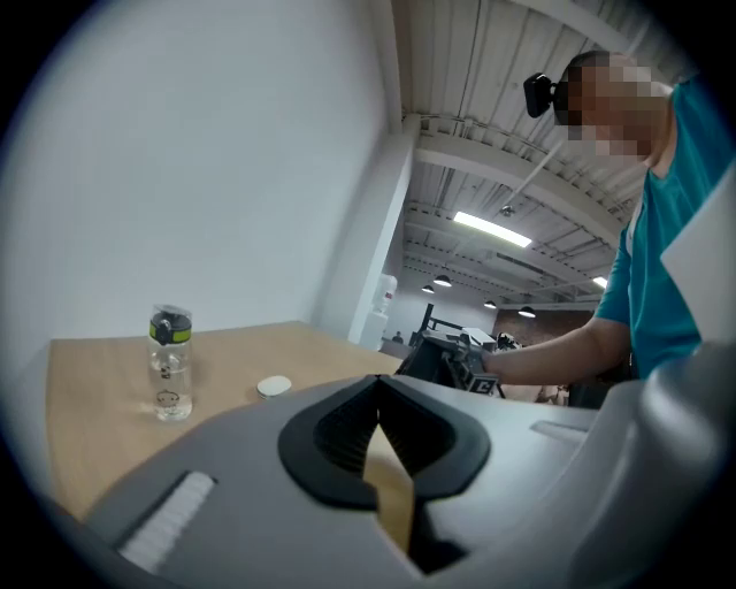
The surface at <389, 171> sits 119.5 centimeters from the camera.
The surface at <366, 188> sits 122.2 centimeters from the camera.
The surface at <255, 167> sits 40.1 centimeters from the camera.
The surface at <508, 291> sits 396.6 centimeters from the camera.
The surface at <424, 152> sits 135.2 centimeters from the camera.
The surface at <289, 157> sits 49.7 centimeters from the camera.
